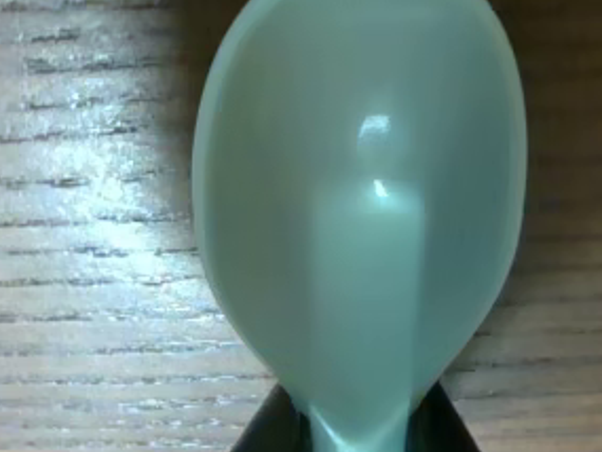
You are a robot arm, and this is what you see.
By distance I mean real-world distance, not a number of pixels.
point-to-point distance the spot at pixel (364,260)–the spot at pixel (218,364):
2.9 centimetres
depth reading for the spot at pixel (212,201):
7.7 centimetres
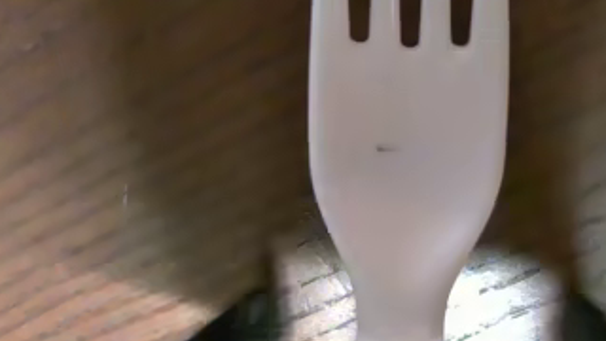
point-to-point distance the spot at pixel (444,112)–the spot at pixel (408,216):
1.6 centimetres
depth reading for the spot at pixel (582,120):
7.8 centimetres
